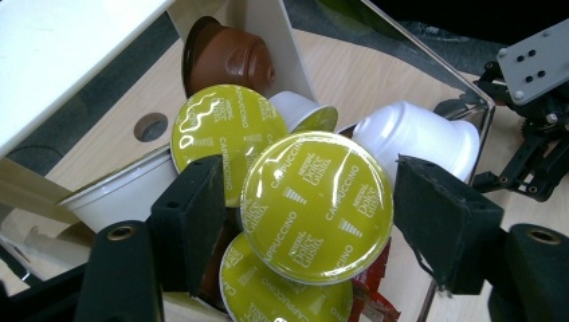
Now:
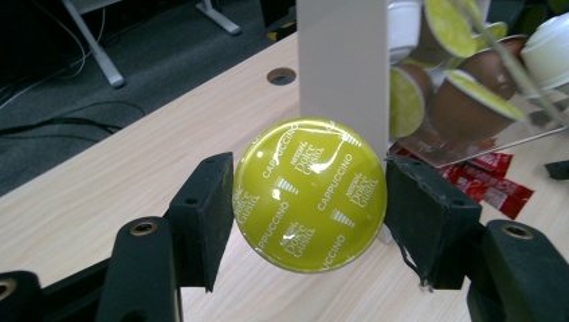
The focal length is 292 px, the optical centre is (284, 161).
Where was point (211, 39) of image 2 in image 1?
hidden
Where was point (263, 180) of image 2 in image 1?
moved
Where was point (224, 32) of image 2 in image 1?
hidden
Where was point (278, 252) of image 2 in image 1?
moved
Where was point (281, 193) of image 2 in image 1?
moved
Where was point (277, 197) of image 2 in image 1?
moved
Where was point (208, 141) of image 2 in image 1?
hidden
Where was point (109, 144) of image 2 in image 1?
out of view
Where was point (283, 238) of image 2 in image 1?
moved
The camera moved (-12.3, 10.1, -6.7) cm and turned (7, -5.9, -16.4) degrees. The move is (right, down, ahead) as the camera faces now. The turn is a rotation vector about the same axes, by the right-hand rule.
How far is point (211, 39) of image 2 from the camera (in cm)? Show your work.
Same point in image 1: hidden, so can't triangulate
Estimated depth ≈ 174.5 cm
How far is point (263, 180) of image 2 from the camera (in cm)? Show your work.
Same point in image 1: it moved, so can't triangulate
Estimated depth ≈ 9.8 cm
